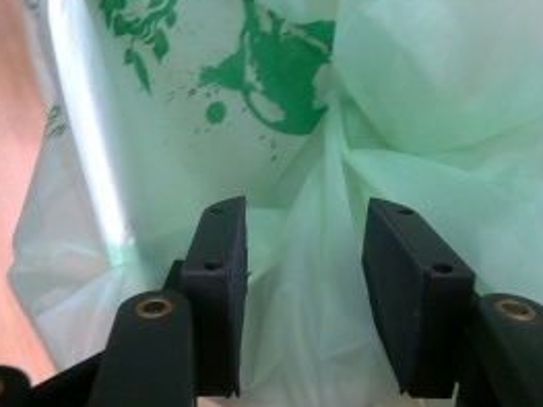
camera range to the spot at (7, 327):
23.4 centimeters
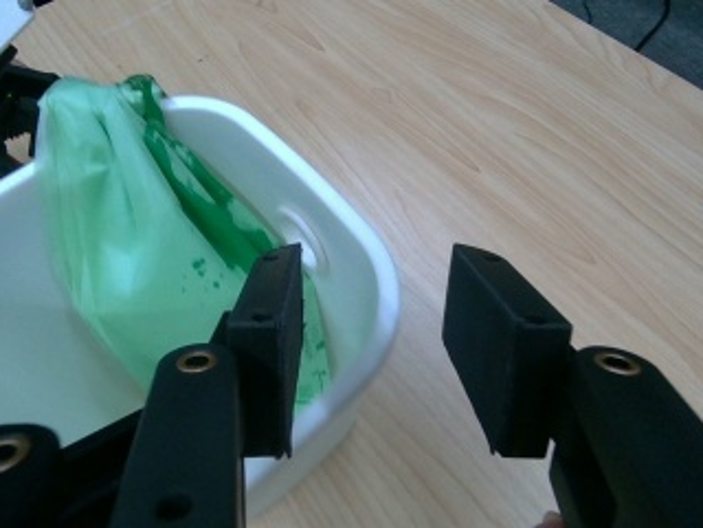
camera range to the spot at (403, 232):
32.2 centimeters
